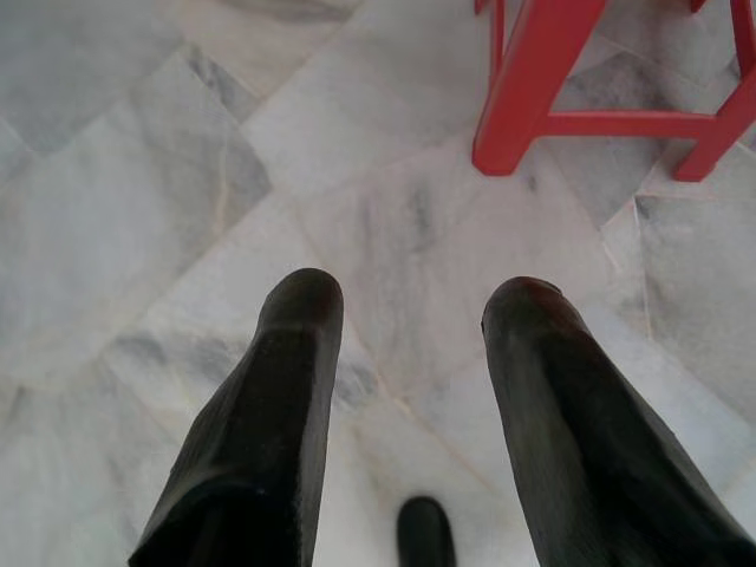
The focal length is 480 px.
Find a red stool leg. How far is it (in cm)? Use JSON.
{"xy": [552, 28], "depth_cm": 46.3}
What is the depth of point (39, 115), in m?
0.85
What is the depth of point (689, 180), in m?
0.69
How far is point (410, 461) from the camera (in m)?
0.62
